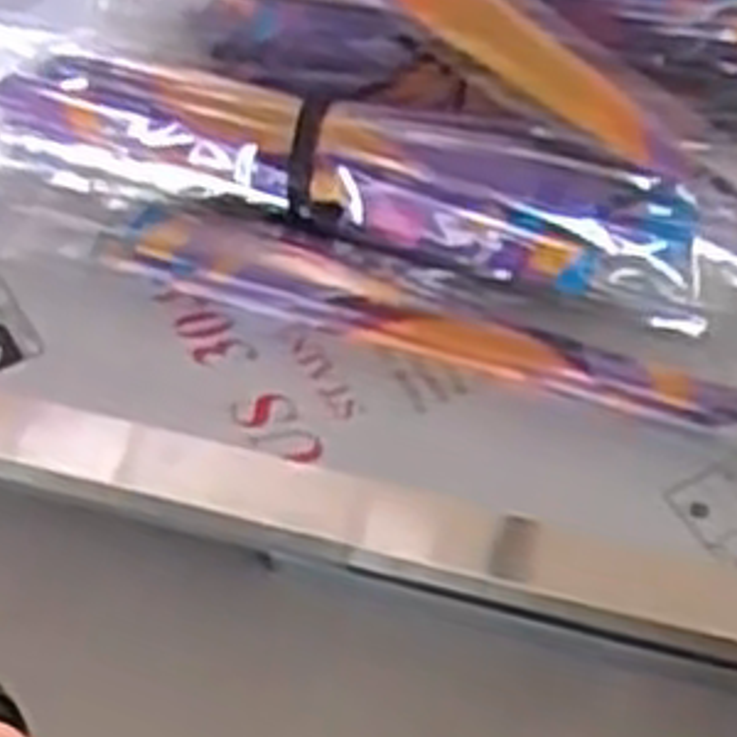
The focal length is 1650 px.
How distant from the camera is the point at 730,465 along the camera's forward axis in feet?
3.955

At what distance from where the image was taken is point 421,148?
125.2 cm

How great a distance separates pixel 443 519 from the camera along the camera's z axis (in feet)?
3.858

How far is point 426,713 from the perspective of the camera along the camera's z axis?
3.978 ft

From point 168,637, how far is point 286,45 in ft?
1.586

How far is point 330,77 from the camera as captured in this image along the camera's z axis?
1.360 m

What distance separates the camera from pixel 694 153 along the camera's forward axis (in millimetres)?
1259

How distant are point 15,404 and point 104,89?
26.4cm

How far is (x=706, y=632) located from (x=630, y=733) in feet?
0.357

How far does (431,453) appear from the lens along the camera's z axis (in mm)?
1220

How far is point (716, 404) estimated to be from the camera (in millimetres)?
1209

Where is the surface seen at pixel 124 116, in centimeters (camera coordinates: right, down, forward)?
(-19.3, -19.9, 129.3)

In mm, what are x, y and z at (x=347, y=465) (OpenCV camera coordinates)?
(-16, 71, 1221)

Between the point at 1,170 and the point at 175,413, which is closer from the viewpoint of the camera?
the point at 175,413

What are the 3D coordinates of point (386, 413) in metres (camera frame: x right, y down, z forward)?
(0.013, 0.034, 1.239)

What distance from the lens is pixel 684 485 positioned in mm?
1192

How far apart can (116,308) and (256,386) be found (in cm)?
12.6

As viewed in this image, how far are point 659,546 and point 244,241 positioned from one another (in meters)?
0.386

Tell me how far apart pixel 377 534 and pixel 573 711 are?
0.198m

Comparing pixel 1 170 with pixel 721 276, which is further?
pixel 1 170

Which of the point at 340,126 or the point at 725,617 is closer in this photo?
the point at 725,617
